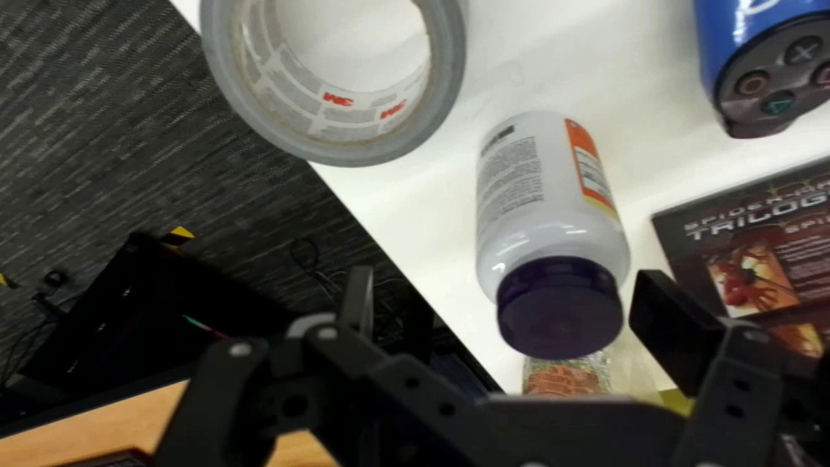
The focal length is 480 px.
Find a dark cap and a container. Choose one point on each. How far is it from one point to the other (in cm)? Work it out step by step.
Dark cap: at (559, 310), depth ≈ 17.4 cm
Container: at (548, 189), depth ≈ 18.7 cm
Difference in the image plane ≈ 4.6 cm
Depth difference = 18.7 - 17.4 = 1.3 cm
Distance = √(difference in the image plane² + depth difference²) = √(4.6² + 1.3²) = 4.8 cm
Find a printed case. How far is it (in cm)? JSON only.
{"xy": [753, 266], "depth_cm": 23.5}
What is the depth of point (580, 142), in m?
0.220
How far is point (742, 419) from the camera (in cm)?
8.1
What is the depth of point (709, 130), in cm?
24.0
